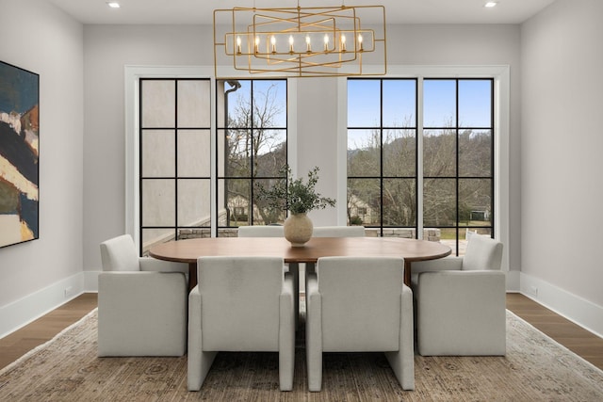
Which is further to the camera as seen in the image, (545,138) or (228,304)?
(545,138)

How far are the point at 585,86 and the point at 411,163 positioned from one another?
1.77 m

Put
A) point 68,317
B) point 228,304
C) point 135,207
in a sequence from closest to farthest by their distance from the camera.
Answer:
1. point 228,304
2. point 68,317
3. point 135,207

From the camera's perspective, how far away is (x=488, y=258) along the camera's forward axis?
3258 mm

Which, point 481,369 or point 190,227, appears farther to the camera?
point 190,227

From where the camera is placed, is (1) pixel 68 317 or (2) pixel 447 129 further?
(2) pixel 447 129

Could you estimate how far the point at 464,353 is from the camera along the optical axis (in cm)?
313

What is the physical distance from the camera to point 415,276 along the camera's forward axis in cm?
345

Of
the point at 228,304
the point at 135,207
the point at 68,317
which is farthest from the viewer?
the point at 135,207

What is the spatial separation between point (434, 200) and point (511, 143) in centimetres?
98

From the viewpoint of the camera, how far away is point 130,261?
3475 millimetres

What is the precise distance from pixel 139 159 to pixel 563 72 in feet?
13.8

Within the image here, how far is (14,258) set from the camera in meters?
3.87

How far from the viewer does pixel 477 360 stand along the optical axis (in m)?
3.09

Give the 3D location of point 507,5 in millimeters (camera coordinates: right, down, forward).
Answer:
(1939, -1846, 4555)

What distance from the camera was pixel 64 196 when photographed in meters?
4.70

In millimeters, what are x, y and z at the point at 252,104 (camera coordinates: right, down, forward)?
(-521, -1042, 5191)

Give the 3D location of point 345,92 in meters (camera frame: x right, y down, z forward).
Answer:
(0.46, -1.14, 5.10)

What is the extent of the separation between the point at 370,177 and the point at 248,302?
2828mm

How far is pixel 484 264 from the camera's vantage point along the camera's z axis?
329cm

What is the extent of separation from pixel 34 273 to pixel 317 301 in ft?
9.26

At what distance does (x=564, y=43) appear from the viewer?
425 centimetres

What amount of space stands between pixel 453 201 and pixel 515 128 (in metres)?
0.99
